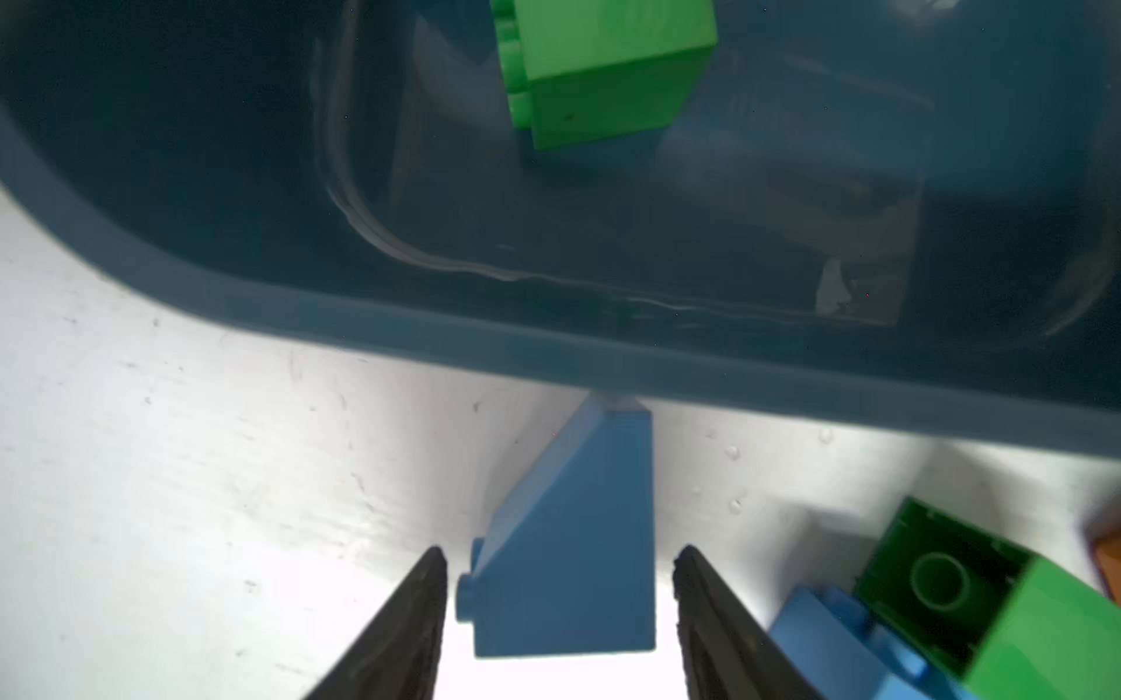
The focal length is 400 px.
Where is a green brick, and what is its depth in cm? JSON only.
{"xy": [607, 66], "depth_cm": 7.8}
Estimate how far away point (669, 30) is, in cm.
7.7
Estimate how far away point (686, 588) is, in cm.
8.6
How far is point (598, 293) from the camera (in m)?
0.107
